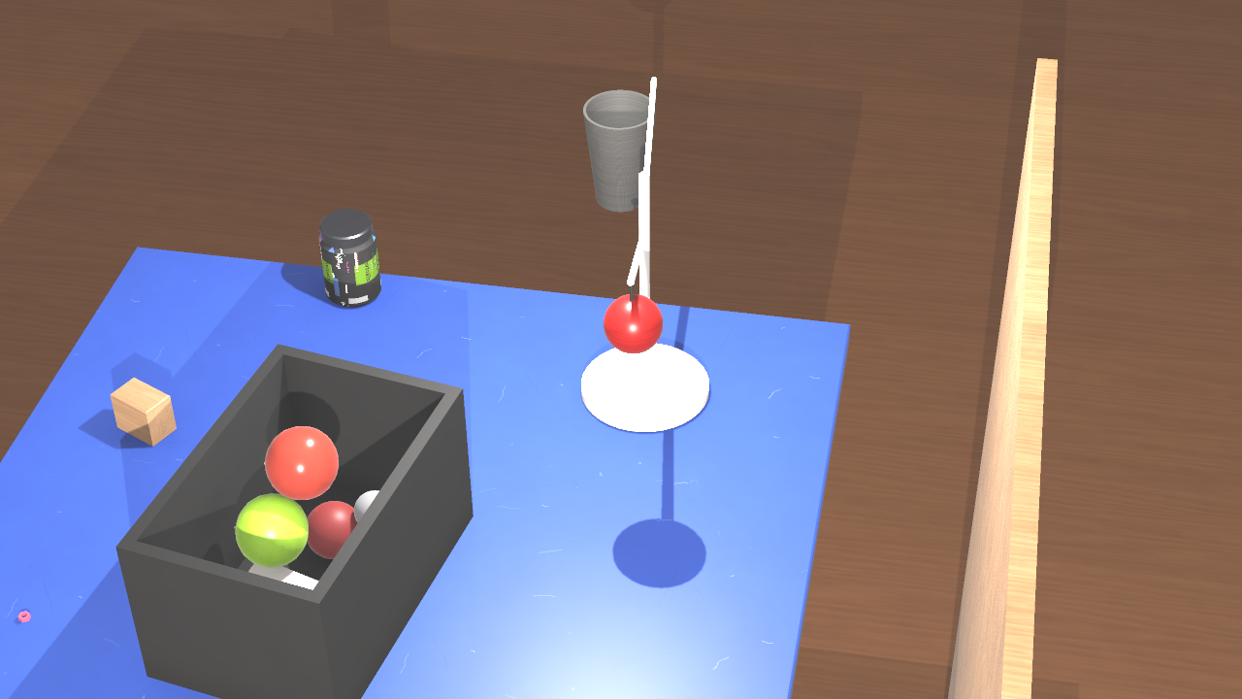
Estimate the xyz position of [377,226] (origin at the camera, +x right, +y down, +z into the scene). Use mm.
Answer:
(-487, -246, 3990)

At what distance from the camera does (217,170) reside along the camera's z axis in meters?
4.152

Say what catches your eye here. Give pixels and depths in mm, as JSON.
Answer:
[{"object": "cup", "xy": [617, 146], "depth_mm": 2076}, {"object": "block", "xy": [143, 412], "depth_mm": 2076}]

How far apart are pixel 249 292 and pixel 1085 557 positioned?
157.1 cm

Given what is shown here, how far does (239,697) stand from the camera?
71.81 inches

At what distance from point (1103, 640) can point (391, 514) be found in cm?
165.2

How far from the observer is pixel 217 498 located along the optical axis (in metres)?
1.888

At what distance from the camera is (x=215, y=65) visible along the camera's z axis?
4.476 meters

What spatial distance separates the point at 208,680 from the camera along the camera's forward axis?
1.825 meters

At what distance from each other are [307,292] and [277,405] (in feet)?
1.191

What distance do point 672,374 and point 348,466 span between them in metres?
0.374

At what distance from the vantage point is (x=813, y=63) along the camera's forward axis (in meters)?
4.454

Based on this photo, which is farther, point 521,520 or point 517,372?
point 517,372

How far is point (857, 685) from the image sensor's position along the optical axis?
304.7cm

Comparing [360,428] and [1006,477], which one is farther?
[360,428]

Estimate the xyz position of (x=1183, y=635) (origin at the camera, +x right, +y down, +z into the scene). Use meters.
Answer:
(0.881, 0.448, 3.119)

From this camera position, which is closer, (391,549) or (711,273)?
(391,549)

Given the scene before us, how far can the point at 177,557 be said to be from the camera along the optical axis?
1739mm
